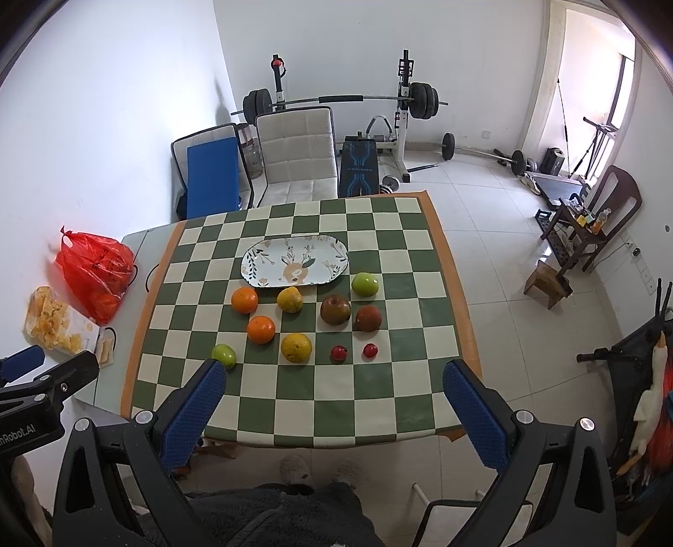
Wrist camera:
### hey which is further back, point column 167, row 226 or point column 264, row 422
point column 167, row 226

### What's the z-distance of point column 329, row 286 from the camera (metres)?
0.613

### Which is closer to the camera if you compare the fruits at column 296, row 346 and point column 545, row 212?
fruits at column 296, row 346

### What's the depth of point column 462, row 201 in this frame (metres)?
1.864

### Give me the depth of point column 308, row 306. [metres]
0.583

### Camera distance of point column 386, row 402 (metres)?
0.451

